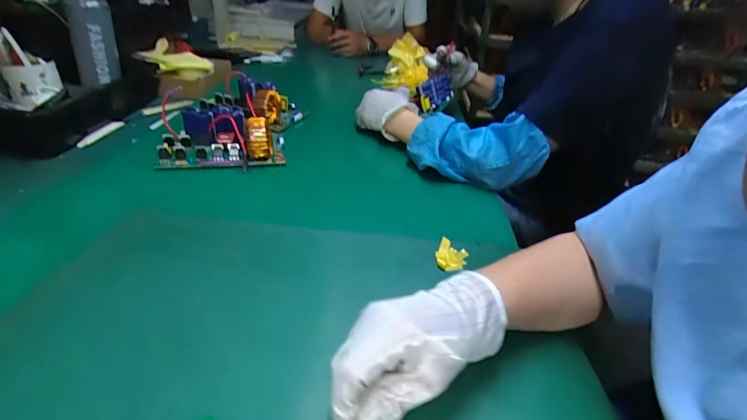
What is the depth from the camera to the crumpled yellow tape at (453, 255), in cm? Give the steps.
Edges: (438, 247), (466, 265)
True size across the view ≈ 3.8 cm
Apparent size = sqrt((466 - 438)^2 + (265 - 247)^2) = 33 px
Focal length ≈ 400 px
Depth = focal length * true size / apparent size = 400 * 3.8 / 33 = 46.1 cm
